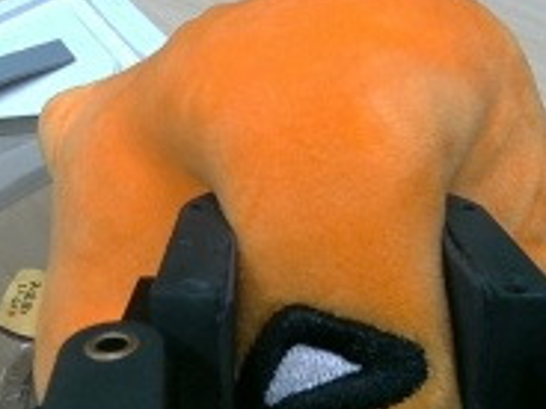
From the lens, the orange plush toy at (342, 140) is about 78 mm away.
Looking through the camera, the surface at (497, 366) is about 72 mm away.
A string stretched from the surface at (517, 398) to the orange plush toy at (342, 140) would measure 36 mm.
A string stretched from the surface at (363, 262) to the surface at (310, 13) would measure 37 mm.
